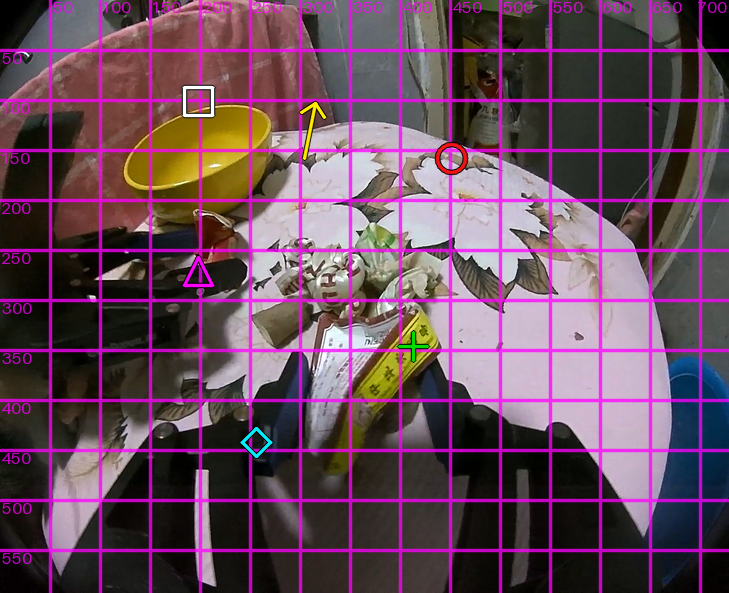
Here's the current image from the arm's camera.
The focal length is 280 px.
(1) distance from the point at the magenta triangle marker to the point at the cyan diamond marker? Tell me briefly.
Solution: Approximately 4 inches.
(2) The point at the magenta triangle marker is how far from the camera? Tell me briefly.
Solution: I'd say 5 inches.
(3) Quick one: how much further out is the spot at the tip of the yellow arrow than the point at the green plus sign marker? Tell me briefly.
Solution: The spot at the tip of the yellow arrow is farther by 13 inches.
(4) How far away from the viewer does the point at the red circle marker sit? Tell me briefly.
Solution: Around 8 inches.
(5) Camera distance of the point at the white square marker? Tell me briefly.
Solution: I'd say 10 inches.
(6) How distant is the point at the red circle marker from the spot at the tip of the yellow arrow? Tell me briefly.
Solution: Approximately 15 inches.
